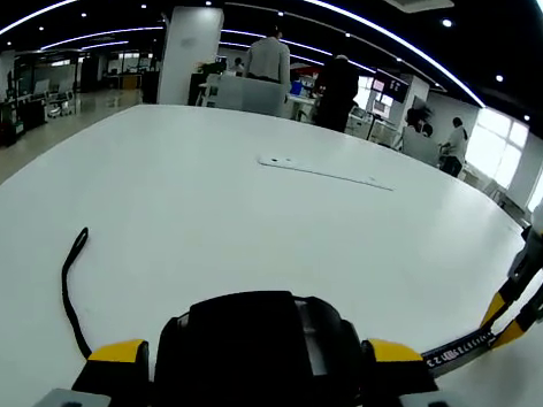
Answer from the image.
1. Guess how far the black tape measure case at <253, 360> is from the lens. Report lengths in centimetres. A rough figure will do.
6 cm
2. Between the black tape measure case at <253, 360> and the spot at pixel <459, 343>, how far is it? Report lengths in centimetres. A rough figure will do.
22 cm
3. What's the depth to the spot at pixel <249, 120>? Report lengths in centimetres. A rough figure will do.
80 cm
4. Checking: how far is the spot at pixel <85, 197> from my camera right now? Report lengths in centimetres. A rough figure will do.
23 cm
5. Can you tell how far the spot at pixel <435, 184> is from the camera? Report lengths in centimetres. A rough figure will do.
76 cm
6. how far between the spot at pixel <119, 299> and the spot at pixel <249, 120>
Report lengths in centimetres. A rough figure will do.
75 cm
